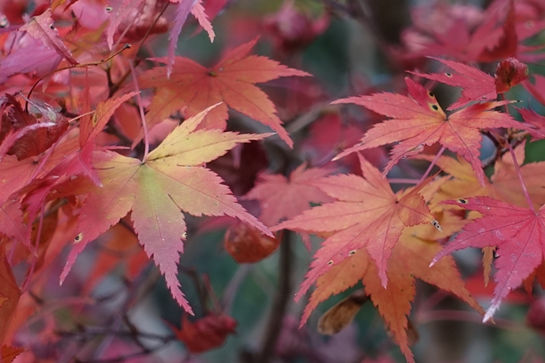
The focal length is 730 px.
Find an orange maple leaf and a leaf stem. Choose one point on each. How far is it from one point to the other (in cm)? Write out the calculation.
Orange maple leaf: pixel (160, 194), depth ≈ 21.0 cm
Leaf stem: pixel (72, 67), depth ≈ 21.1 cm
Gap in the image plane ≈ 4.5 cm
Depth gap = 21.1 - 21.0 = 0.1 cm
Straight-line distance = √(gap in the image plane² + depth gap²) = √(4.5² + 0.1²) = 4.5 cm
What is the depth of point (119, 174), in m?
0.213
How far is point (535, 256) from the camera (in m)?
0.190
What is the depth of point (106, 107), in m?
0.207
